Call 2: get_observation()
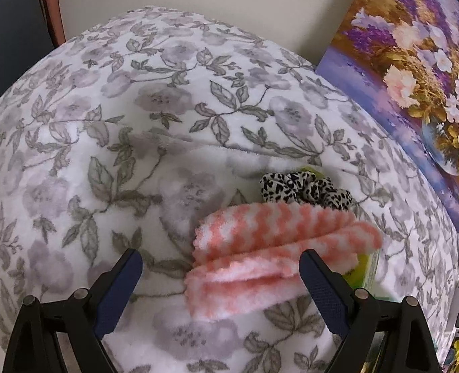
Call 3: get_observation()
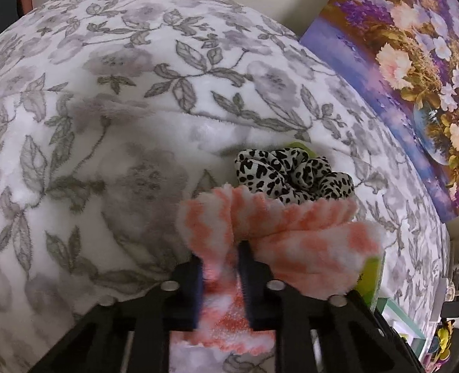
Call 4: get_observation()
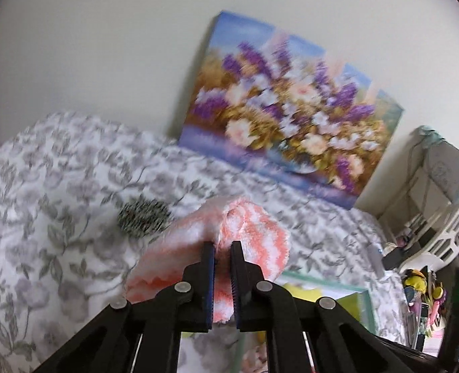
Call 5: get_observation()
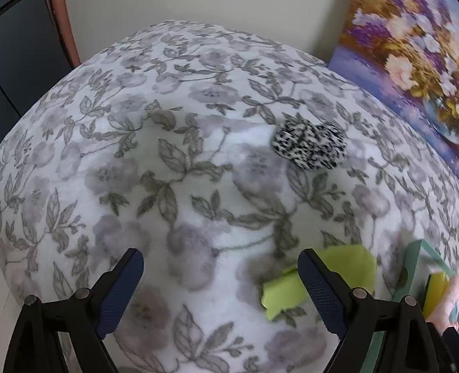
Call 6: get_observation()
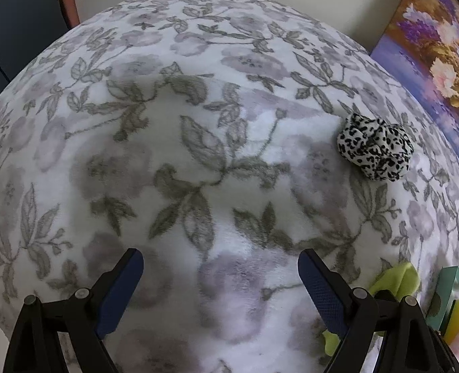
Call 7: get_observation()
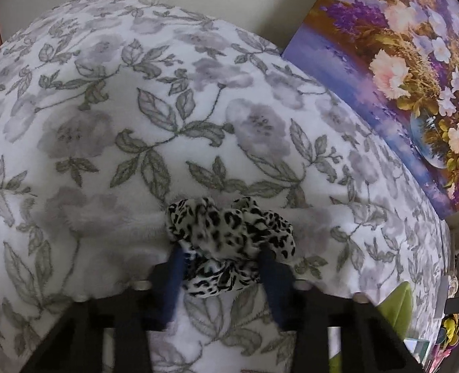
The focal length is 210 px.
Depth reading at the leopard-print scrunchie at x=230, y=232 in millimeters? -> It's 106 millimeters away.
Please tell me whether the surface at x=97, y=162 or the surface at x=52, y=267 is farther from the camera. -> Probably the surface at x=97, y=162.
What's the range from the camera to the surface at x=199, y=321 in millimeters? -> 117 millimeters, roughly.
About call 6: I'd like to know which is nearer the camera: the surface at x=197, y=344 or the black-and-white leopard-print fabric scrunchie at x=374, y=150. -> Closer: the surface at x=197, y=344
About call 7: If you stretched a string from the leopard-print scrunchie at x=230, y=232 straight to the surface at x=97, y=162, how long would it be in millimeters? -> It comes to 111 millimeters.
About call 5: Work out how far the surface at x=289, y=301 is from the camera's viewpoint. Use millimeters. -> Close to 150 millimeters.
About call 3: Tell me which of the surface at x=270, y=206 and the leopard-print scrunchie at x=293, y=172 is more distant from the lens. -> the leopard-print scrunchie at x=293, y=172
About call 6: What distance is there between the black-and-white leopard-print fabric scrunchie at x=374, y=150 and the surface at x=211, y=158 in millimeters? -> Straight line: 138 millimeters.
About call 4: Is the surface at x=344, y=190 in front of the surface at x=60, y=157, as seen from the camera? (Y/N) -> N
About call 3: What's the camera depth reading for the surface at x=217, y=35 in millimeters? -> I'd say 207 millimeters.
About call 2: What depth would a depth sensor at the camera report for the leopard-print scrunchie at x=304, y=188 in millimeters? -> The depth is 186 millimeters.
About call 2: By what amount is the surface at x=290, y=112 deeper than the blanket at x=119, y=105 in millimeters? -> Roughly 45 millimeters.
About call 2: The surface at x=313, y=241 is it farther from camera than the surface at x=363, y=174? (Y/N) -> N
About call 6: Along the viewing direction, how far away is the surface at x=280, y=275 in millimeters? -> Maybe 125 millimeters.
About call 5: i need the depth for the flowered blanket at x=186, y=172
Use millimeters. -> Close to 216 millimeters.
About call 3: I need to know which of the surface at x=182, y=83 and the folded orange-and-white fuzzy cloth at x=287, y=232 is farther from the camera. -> The surface at x=182, y=83 is the more distant one.
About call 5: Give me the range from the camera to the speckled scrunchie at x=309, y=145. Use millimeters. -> Approximately 213 millimeters.
